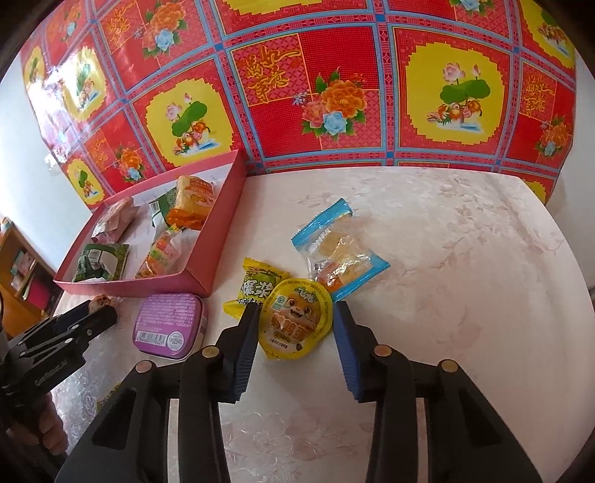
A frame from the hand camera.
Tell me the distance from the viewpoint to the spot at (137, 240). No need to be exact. about 22cm
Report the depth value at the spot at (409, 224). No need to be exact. about 16cm
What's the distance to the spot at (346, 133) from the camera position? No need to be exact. about 21cm
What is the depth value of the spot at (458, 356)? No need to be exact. about 9cm
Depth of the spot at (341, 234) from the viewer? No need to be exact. about 14cm
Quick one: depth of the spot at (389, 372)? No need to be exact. about 6cm
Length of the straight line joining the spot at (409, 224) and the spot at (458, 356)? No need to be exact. about 10cm
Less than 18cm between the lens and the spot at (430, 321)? yes
